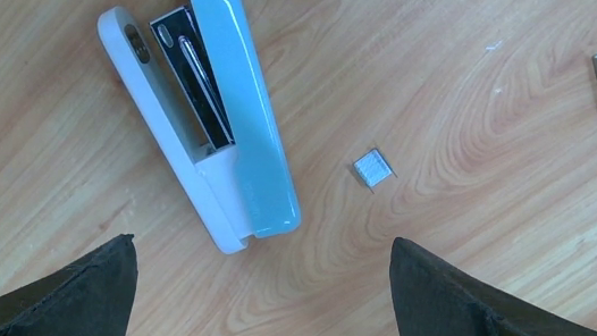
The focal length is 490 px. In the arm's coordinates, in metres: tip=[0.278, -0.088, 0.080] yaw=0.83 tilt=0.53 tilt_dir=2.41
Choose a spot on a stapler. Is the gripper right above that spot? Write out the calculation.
Stapler: pixel (212, 124)
Spot straight below the gripper: (263, 194)
Error right in the image ≈ -0.020 m
Error up in the image ≈ 0.026 m
Image right, in the arm's axes = (cos(yaw), sin(yaw)) = (cos(0.83), sin(0.83)) = (0.675, 0.738)
Image up, in the arm's axes = (-sin(yaw), cos(yaw)) = (-0.738, 0.675)
Move = error right · image right + error up · image up = -0.020 · (0.675, 0.738) + 0.026 · (-0.738, 0.675) = (-0.033, 0.003) m
New position = tip + move = (0.278, -0.088) + (-0.033, 0.003) = (0.245, -0.085) m
Length of the move = √((-0.033)² + 0.003²) = 0.033 m
Lined up (within 0.02 m)? 0.033 ≥ 0.02, so no
